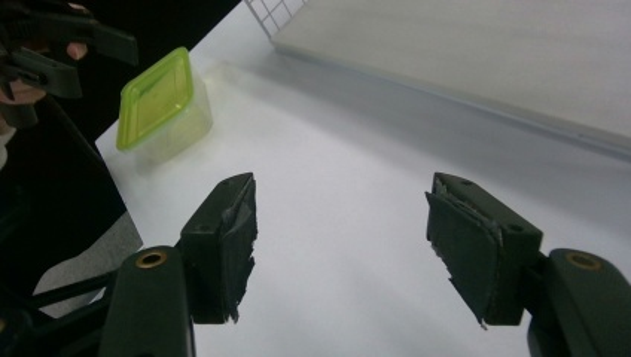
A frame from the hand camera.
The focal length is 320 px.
what is distance of the yellow-green lid located at 158,104 to the camera
Measure in millimetres. No need to be exact. Tell me briefly.
Answer: It's roughly 408 mm from the lens.
Any idea how far the spot at pixel 485,295 is from the yellow-green lid located at 158,104 in millimetres? No need to be exact. Tell me briefly.
Answer: 427 mm
Looking at this photo, what's the depth of the spot at pixel 192,91 in millimetres? No need to be exact. Tell me briefly.
Answer: About 356 mm.
Given the spot at pixel 218,316 and the spot at pixel 145,124, return the one closer to the camera. Tell me briefly.
Answer: The spot at pixel 218,316 is nearer the lens.
Compared to the spot at pixel 485,295, how much farther from the lens is the spot at pixel 168,223 in millimetres? No need to be exact. Tell me briefly.
Answer: Approximately 255 mm.
